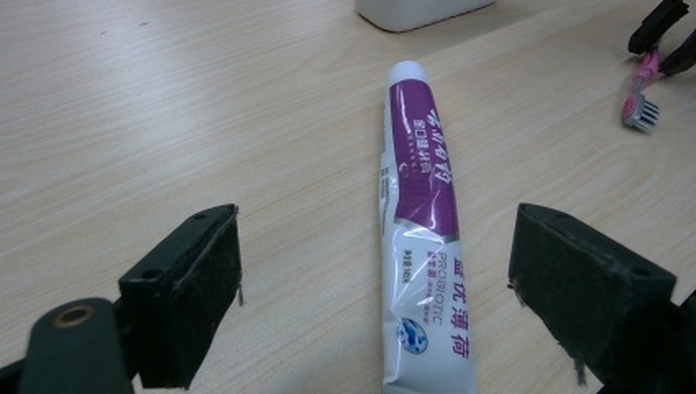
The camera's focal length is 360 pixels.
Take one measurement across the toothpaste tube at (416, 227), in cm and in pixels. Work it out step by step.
True size ≈ 3.3 cm
Edges: (382, 228), (457, 227)
Apparent size = sqrt((457 - 382)^2 + (228 - 227)^2) = 75 px
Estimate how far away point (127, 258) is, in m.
0.166
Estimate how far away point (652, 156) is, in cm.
22.1
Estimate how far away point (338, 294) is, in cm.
15.9
